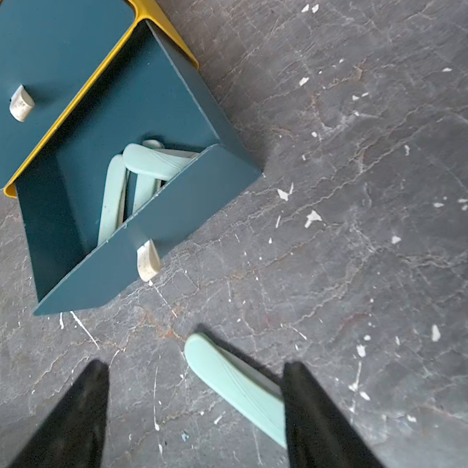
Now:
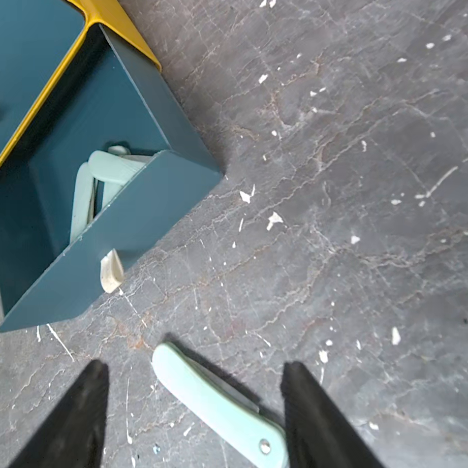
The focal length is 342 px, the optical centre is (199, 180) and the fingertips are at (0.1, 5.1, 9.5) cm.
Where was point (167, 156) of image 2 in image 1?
[218, 151]
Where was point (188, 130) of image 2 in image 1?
[229, 127]
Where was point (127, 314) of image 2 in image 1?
[157, 304]
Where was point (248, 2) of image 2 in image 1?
[290, 7]
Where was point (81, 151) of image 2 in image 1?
[113, 143]
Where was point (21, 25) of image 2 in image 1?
[77, 17]
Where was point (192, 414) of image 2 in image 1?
[224, 403]
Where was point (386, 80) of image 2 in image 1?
[431, 88]
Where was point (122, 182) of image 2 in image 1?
[160, 175]
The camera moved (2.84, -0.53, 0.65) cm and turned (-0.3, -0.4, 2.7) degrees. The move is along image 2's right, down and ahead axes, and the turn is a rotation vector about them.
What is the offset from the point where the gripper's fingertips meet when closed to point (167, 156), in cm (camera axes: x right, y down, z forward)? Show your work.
In image 1: (218, 151)
Lens distortion: small
With the camera's turn undone = (218, 151) rotated by (0.3, 0.4, -2.7) degrees = (219, 148)
Disparity in x = 219 − 167 = 52 px
Pixels from centre = 219 − 199 = 20 px
Depth = (focal length × move right − pixels from centre × move ahead) / disparity = (342 × 2.84 − 20 × 0.65) / 52 = (971.28 − 13) / 52 = 958.28 / 52 = 18.4 cm
Right of the camera = (x − centre x) × depth / focal length = (167 − 199) × 18.4 / 342 = -1.7 cm
Down from the camera = (y − centre y) × depth / focal length = (156 − 180) × 18.4 / 342 = -1.3 cm
From the fingertips = (right, down, depth) − fingertips = (-1.7, -1.3, 18.4) − (0.1, 5.1, 9.5) = (-1.8, -6.4, 8.9) cm
Between the fingers? no
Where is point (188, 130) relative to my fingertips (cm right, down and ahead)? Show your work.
In image 1: (229, 127)
Lens distortion: small
With the camera's turn undone = (229, 127) rotated by (0.3, 0.4, -2.7) degrees = (229, 124)
Disparity in x = 229 − 188 = 41 px
Pixels from centre = 229 − 199 = 30 px
Depth = (focal length × move right − pixels from centre × move ahead) / disparity = (342 × 2.84 − 30 × 0.65) / 41 = (971.28 − 19.5) / 41 = 951.78 / 41 = 23.2 cm
Right of the camera ≈ -0.7 cm
Down from the camera ≈ -3.2 cm
From the fingertips = (right, down, depth) − fingertips = (-0.7, -3.2, 23.2) − (0.1, 5.1, 9.5) = (-0.8, -8.3, 13.7) cm
Between the fingers? no
